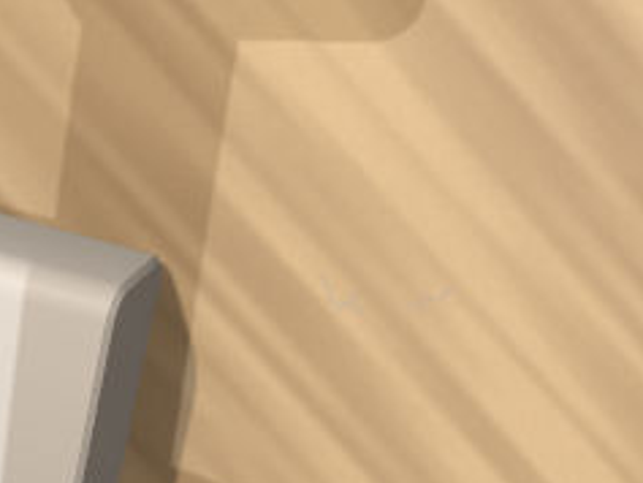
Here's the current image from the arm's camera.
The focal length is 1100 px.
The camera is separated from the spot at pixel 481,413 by 11.3 centimeters.
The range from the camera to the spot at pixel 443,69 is 10.5 centimeters.
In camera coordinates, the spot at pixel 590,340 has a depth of 10.9 centimeters.
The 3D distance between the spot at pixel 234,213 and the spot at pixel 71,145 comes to 1.8 centimeters.
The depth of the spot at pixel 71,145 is 11.3 centimeters.
